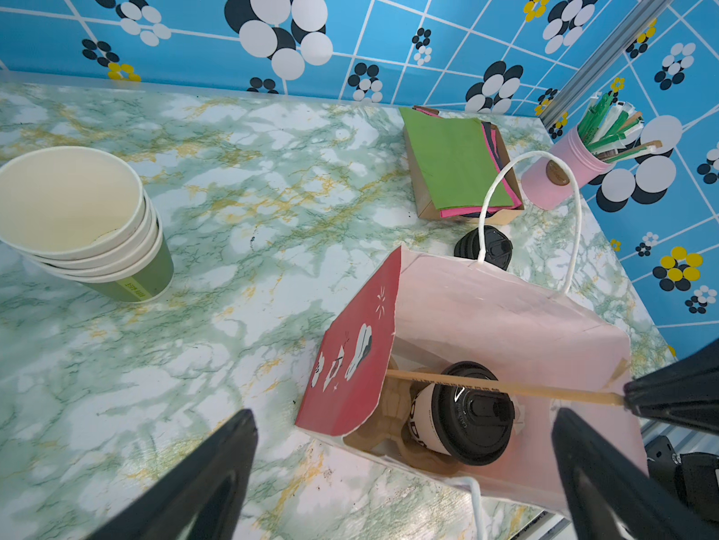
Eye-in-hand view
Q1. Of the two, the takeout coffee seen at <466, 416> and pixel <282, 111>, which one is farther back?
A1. Pixel <282, 111>.

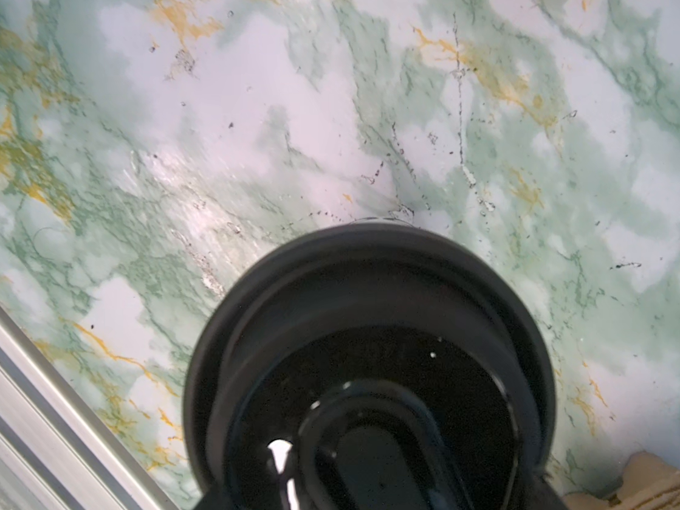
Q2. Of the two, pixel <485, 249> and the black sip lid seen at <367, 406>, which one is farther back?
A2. Pixel <485, 249>.

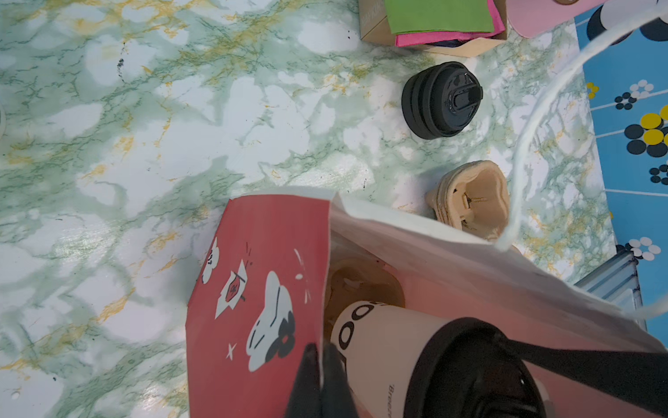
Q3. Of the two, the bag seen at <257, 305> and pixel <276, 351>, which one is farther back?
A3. The bag seen at <257, 305>.

